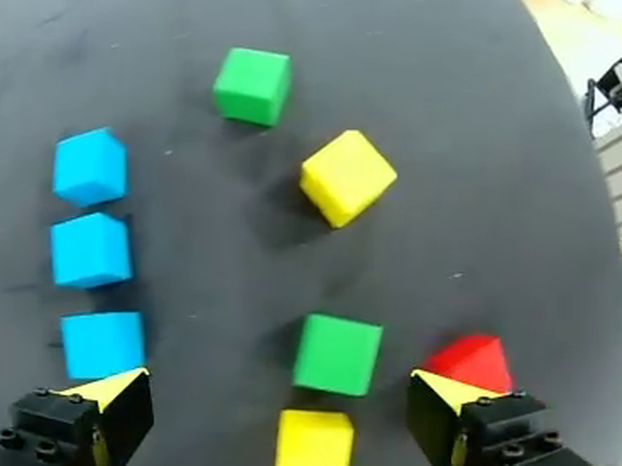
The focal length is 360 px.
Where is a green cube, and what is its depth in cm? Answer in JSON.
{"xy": [337, 352], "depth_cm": 14.1}
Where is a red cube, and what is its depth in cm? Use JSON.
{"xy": [470, 358], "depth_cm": 13.7}
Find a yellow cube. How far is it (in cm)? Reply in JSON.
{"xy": [313, 448], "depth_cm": 13.4}
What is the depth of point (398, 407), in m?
0.163
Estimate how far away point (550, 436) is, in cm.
5.4
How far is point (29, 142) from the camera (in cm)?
19.8
